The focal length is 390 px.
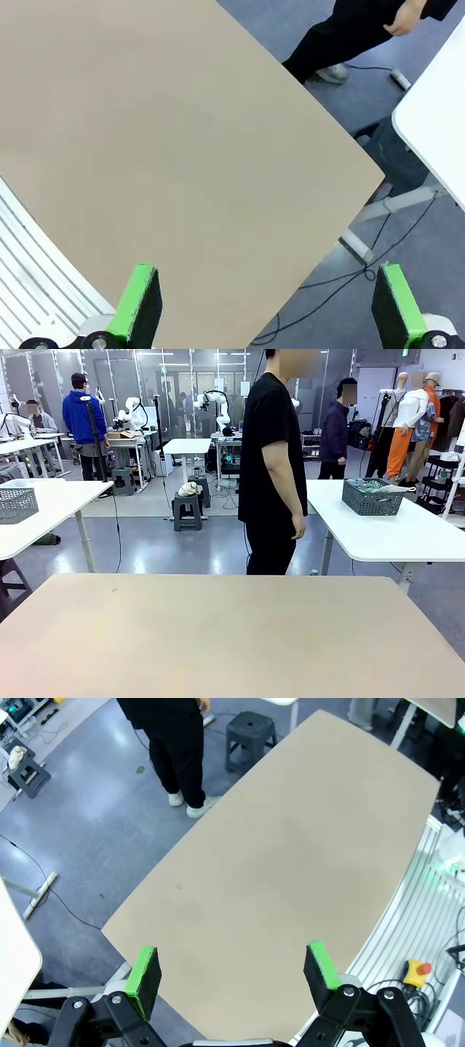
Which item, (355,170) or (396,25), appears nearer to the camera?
(355,170)

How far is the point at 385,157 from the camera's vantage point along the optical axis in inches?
55.73

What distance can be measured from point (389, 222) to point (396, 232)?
6.3 cm

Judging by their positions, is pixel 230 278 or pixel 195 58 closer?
pixel 230 278

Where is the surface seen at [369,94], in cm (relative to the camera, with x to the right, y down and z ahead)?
(75.9, -44.8, 201.8)

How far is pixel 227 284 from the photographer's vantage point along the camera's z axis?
0.69 metres

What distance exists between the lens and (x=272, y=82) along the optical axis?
82.5cm

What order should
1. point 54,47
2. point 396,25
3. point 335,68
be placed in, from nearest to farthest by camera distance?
point 54,47 → point 396,25 → point 335,68

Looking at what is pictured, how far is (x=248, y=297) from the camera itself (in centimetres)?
68.9

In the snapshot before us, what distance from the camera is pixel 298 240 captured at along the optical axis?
74.1 centimetres

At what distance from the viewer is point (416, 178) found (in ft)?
4.67

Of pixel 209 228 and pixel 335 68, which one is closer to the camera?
pixel 209 228

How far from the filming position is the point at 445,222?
6.336ft

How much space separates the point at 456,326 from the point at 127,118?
2028 mm

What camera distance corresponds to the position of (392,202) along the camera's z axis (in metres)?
1.28

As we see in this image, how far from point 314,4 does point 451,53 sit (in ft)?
4.12

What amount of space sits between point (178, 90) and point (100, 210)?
0.28 m

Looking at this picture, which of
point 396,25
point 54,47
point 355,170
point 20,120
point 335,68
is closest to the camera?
point 20,120

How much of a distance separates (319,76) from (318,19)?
40.1cm

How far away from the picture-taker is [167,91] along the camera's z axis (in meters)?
0.76

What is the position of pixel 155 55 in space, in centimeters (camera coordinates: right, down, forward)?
(-16.4, -24.7, 77.2)

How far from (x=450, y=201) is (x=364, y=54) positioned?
1.00 m

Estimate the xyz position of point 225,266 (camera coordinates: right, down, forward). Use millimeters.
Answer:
(-15, 168, 694)
